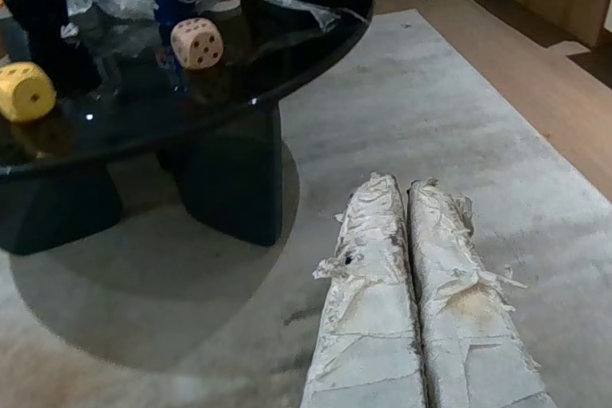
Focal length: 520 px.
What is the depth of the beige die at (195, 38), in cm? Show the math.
Real span ≈ 6.1 cm
Opposite edges: (189, 19), (205, 67)
Span in the image = √((205 - 189)² + (67 - 19)²) = 51 px
Depth = focal length · real span / span in the image = 520 · 6.1 / 51 = 62.2 cm
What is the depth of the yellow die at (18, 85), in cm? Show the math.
Real span ≈ 6.6 cm
Opposite edges: (8, 65), (35, 119)
Span in the image = √((35 - 8)² + (119 - 65)²) = 60 px
Depth = focal length · real span / span in the image = 520 · 6.6 / 60 = 57.2 cm
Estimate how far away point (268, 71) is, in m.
0.668
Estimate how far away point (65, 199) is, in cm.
100.1
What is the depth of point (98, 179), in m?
1.019
